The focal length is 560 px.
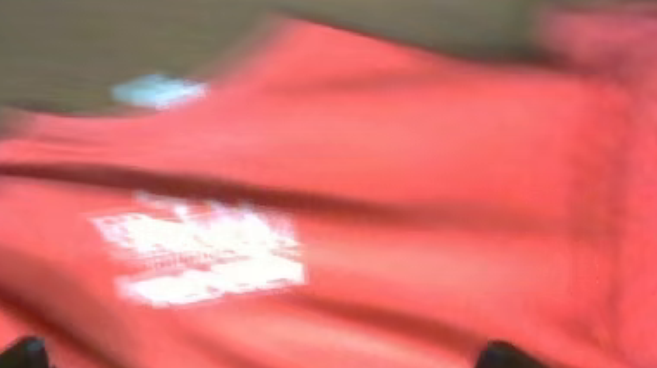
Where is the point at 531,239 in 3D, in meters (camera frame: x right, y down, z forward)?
(0.123, 0.033, 0.363)

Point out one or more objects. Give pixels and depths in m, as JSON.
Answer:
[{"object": "orange-red T-shirt", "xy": [284, 251], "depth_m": 0.346}]

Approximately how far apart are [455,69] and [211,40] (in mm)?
159

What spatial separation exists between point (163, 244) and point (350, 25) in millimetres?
186

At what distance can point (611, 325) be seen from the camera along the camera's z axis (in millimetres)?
359

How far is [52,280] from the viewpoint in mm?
346

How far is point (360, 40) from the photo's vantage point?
1.200ft

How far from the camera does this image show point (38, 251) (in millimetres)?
343

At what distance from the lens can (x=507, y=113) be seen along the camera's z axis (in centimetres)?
36.2

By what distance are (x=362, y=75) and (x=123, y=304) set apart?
211 millimetres

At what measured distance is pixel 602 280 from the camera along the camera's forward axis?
359mm

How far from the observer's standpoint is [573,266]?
0.362 m

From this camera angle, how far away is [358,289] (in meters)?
0.349

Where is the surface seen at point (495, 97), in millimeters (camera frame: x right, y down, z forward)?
(102, -54, 362)
